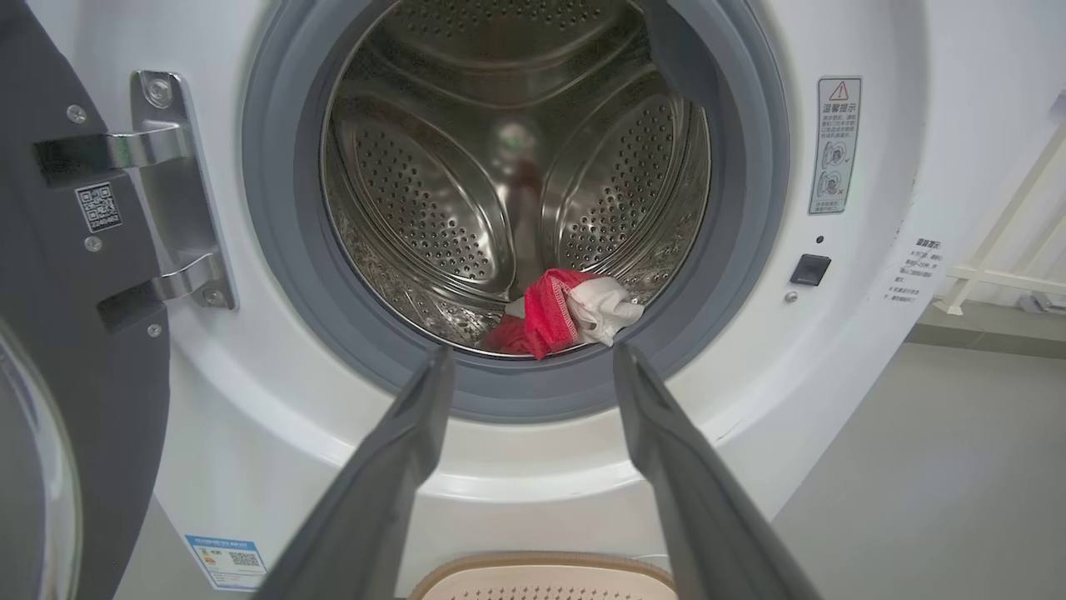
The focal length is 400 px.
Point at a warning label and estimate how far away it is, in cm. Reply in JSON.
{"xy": [838, 88], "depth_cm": 22.9}
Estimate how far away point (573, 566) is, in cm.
42.6
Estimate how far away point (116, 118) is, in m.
0.206
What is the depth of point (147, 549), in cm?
48.9
